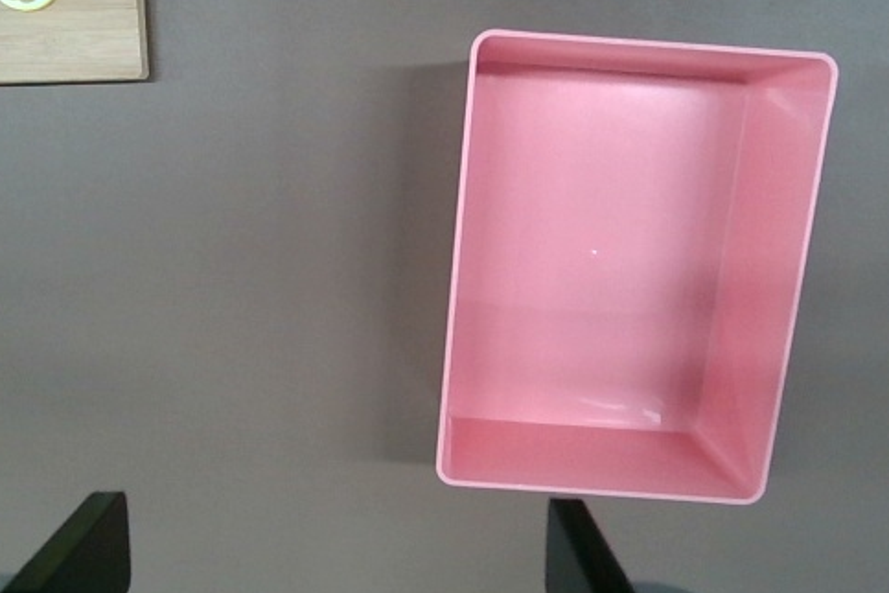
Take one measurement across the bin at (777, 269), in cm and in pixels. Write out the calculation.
Physical span ≈ 25.6 cm
Edge pixels: (452, 254), (801, 282)
Span in pixels = sqrt((801 - 452)^2 + (282 - 254)^2) = 350 px
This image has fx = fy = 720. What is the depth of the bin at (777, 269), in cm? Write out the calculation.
Depth = focal length * physical span / span in pixels = 720 * 25.6 / 350 = 52.7 cm
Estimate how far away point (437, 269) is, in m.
0.596
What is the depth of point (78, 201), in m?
0.592
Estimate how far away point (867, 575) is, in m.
0.634
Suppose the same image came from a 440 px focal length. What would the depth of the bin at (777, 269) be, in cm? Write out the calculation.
Depth = focal length * physical span / span in pixels = 440 * 25.6 / 350 = 32.2 cm
